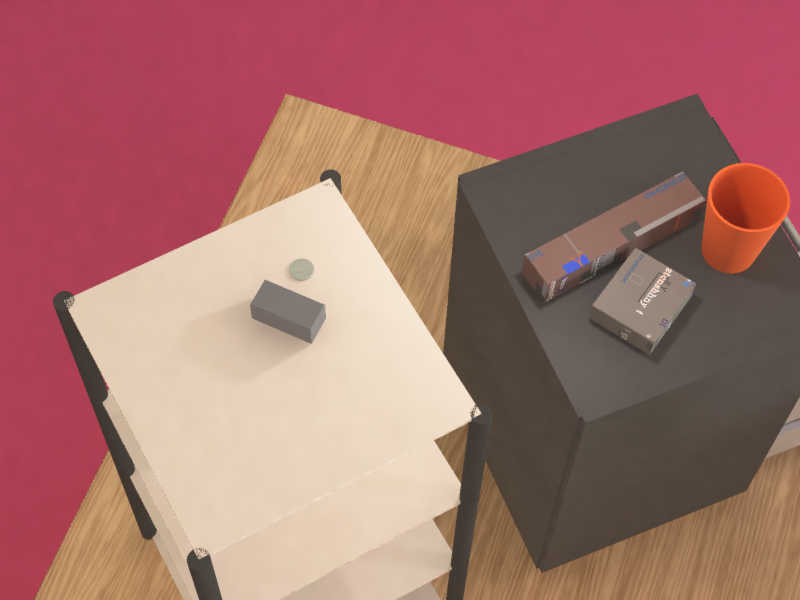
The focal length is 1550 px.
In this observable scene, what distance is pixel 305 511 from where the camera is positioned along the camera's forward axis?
1.54 m

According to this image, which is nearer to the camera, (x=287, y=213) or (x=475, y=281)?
(x=287, y=213)

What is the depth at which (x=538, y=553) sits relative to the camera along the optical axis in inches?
75.07

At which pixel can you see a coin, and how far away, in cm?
(301, 269), 144.0 cm

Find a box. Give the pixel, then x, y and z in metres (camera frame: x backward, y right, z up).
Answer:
(642, 300), at (-1.574, 0.247, -0.001)

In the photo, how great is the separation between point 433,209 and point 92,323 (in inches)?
34.08

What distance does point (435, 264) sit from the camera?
7.071 feet

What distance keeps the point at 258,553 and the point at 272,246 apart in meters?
0.31

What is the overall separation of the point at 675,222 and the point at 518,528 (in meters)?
0.52

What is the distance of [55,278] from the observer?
9.921 ft

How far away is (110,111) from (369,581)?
175.0 centimetres

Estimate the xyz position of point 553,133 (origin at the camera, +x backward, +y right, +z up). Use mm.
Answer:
(-3205, 318, 345)

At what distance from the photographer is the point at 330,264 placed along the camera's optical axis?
1445 millimetres

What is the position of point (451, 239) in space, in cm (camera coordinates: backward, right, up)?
(-217.5, 7.2, 8.5)

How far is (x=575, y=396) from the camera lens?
1552 mm

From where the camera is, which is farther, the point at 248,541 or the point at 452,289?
the point at 452,289

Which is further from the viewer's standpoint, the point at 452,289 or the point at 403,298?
the point at 452,289

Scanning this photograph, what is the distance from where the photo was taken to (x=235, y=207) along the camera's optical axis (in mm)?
2195

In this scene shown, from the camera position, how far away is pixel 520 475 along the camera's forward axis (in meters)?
1.86
